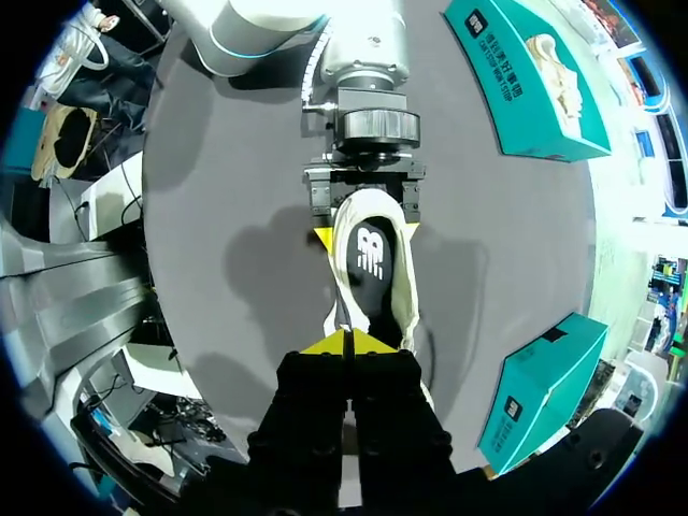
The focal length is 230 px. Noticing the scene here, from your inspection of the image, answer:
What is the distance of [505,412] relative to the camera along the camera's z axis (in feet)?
1.02

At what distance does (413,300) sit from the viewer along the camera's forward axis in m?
0.23

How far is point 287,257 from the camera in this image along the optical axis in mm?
293

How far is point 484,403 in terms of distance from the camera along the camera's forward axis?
36.1cm

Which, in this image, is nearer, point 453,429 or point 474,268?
point 474,268

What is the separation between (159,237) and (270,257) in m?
0.20

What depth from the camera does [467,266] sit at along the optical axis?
319 mm

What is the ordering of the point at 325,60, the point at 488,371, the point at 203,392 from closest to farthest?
the point at 325,60 < the point at 203,392 < the point at 488,371

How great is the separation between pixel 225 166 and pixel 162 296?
0.779ft

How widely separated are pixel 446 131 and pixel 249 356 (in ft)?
1.52

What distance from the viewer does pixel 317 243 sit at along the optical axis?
29.5 centimetres

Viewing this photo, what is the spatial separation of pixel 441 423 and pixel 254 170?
23.29 inches

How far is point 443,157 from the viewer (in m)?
0.30

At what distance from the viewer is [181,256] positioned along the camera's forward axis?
0.28 meters

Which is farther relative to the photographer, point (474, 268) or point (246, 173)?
point (474, 268)

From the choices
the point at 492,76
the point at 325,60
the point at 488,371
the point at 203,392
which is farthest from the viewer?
the point at 488,371

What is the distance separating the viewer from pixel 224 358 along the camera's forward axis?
0.30 m

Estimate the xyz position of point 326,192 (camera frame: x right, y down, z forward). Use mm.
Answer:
(-24, -57, 235)

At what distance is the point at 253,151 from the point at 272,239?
4.97 inches

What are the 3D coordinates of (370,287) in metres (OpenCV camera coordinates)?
(0.026, 0.048, 0.269)

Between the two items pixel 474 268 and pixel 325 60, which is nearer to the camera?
pixel 325 60

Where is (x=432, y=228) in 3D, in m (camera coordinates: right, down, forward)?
(0.119, -0.027, 0.308)

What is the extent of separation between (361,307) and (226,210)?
0.22 m
